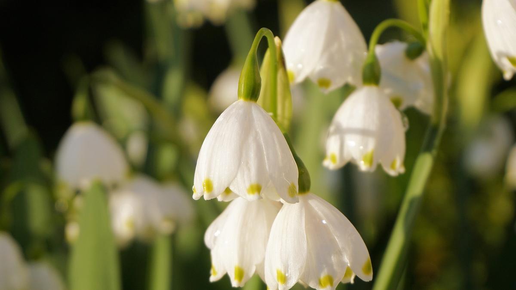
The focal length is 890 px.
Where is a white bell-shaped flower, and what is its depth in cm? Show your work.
Location: (245, 157)
Edge pixels: (206, 138), (297, 184)
Size in pixels = sqrt((297 - 206)^2 + (184 - 138)^2) = 102 px
Actual size ≈ 1.9 cm
Distance from the camera = focal length * actual size / size in pixels = 890 * 1.9 / 102 = 16.6 cm
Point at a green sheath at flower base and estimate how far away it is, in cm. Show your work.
Location: (283, 90)
Edge pixels: (274, 38), (281, 131)
Size in pixels = sqrt((281 - 274)^2 + (131 - 38)^2) = 93 px
Actual size ≈ 2.0 cm
Distance from the camera = focal length * actual size / size in pixels = 890 * 2.0 / 93 = 19.1 cm
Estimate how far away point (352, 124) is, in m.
0.189
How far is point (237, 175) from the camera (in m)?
0.160
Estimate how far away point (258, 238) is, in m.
0.173
